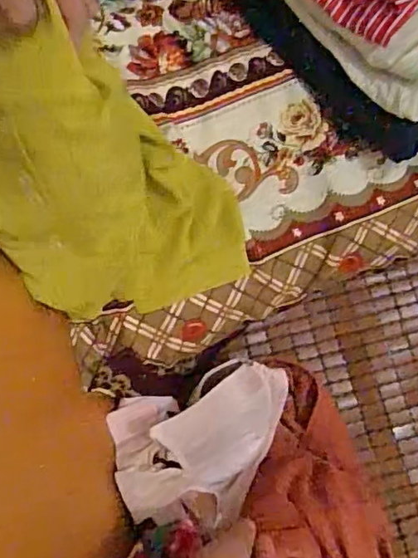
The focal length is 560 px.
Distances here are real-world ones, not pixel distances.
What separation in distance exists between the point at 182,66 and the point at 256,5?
11.1 cm

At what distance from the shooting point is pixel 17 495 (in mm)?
496

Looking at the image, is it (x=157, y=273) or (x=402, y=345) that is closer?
(x=157, y=273)

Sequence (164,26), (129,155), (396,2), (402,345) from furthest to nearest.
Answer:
(402,345) > (164,26) > (396,2) > (129,155)

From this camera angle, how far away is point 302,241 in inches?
24.36

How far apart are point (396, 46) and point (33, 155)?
34.2 cm

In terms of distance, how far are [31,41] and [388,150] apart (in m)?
0.405

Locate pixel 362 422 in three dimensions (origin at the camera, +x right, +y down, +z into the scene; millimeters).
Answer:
(188, 172, 702)

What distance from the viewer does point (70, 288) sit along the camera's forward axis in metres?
0.541

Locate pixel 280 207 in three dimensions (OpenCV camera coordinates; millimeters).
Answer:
(80, -81, 612)

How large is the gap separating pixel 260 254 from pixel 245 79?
0.191 m

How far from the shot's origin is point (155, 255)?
0.562 meters

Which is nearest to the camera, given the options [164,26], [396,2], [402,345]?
[396,2]

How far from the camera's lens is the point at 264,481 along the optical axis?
0.618m

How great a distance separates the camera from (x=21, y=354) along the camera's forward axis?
525 millimetres

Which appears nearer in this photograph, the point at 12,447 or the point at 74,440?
the point at 12,447

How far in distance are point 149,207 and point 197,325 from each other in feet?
0.480

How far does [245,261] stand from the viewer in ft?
1.967

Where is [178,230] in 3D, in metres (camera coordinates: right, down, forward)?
(-0.031, -0.050, 0.561)

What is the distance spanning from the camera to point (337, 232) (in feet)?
2.018

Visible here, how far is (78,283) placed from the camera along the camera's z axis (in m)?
0.541

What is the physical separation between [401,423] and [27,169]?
21.17 inches

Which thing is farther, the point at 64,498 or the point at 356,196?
the point at 356,196
